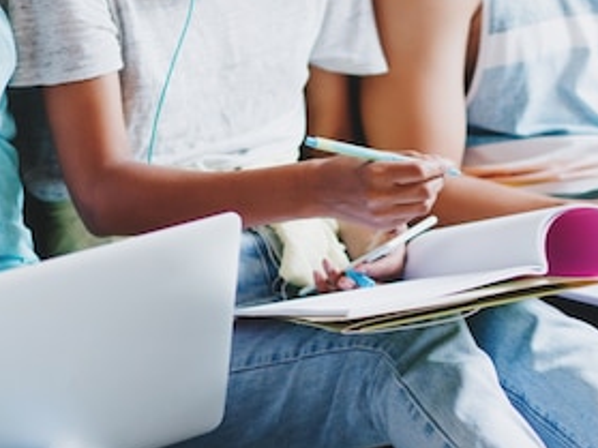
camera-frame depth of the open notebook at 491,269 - 7.8ft
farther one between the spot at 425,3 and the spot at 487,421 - The spot at 425,3
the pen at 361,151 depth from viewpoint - 7.7ft
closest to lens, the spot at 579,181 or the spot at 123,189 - The spot at 123,189
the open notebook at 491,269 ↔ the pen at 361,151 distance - 0.5ft
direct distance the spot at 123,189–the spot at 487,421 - 1.3ft
